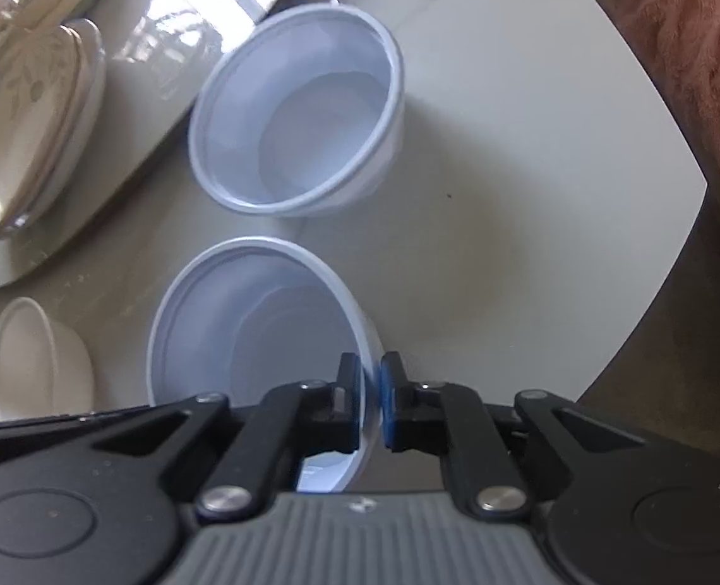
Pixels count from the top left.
Prompt: What's the depth of point x=548, y=330 in this frame?
Response: about 0.196 m

Prompt: What distance is point x=629, y=187 from the camera at?
Response: about 0.190 m

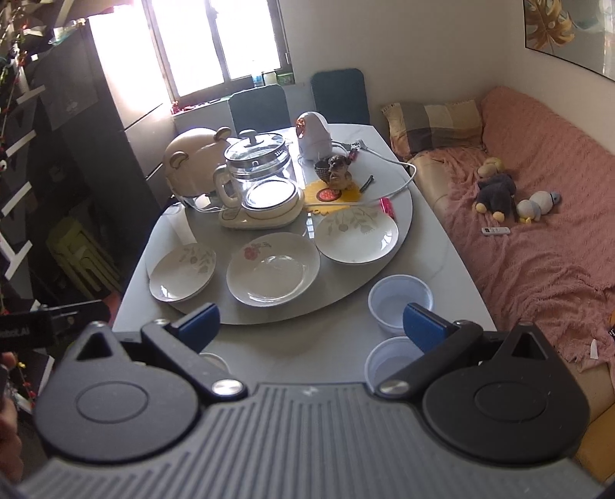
Prompt: What's the depth of point x=353, y=130 in this frame?
Response: about 1.173 m

Prompt: What distance is point x=265, y=230 from the camera at?
Response: about 0.734 m

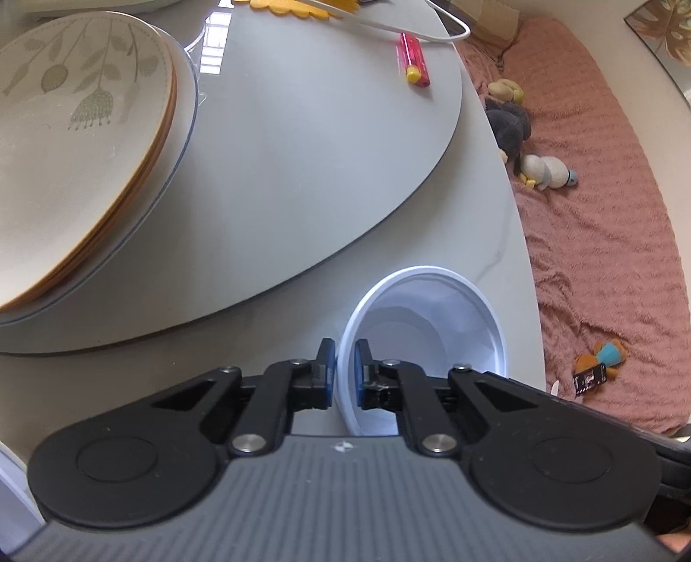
Prompt: What's the depth of point x=166, y=215 in this frame?
Response: about 0.152 m

Prompt: What distance is point x=97, y=340 from the camera at?
Response: about 0.122 m

